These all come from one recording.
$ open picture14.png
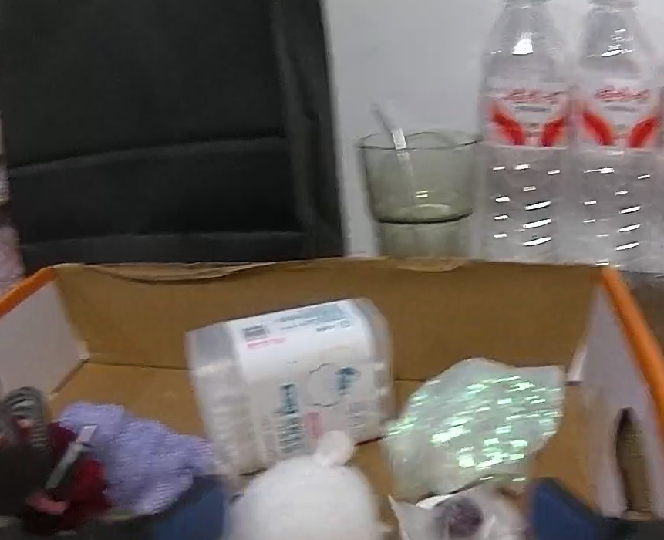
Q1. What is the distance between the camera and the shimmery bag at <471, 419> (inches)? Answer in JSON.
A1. {"value_in": 7.8}

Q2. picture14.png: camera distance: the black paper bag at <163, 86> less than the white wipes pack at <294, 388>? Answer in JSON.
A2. {"value": false}

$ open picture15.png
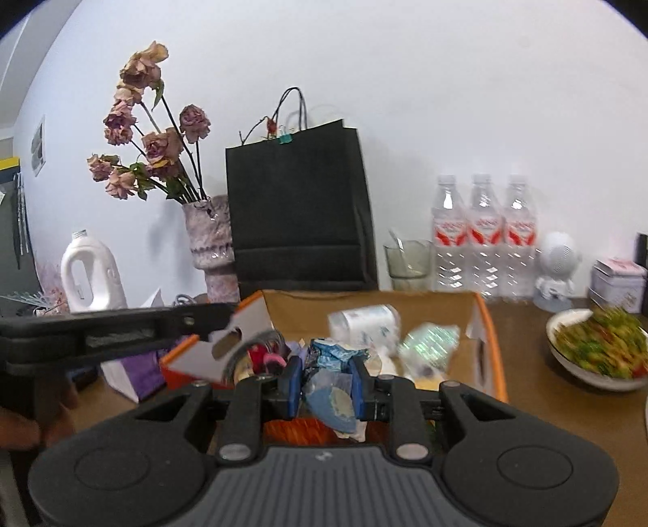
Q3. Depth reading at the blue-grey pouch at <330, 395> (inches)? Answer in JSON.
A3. {"value_in": 4.4}

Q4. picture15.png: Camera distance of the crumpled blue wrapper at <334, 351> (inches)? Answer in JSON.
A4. {"value_in": 5.5}

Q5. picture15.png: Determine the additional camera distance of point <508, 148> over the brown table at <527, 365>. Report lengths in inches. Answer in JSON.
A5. {"value_in": 4.4}

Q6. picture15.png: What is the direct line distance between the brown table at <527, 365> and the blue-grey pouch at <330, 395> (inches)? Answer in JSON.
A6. {"value_in": 12.5}

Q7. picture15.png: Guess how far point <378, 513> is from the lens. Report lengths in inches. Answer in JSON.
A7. {"value_in": 1.5}

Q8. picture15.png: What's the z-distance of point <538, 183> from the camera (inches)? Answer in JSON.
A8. {"value_in": 16.3}

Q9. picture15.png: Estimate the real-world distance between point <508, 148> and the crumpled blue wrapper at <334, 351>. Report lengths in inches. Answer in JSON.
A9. {"value_in": 20.0}

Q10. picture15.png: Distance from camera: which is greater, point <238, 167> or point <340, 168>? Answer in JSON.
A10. {"value": "point <238, 167>"}

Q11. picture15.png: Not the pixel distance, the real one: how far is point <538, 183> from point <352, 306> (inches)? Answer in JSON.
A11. {"value_in": 15.9}

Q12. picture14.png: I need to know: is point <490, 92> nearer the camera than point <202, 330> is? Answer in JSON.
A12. {"value": false}

